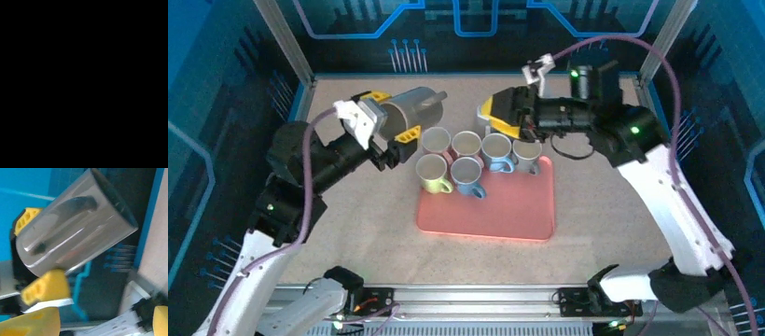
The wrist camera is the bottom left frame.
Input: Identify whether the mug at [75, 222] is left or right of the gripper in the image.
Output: Left.
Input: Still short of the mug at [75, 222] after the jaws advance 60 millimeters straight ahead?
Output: Yes.
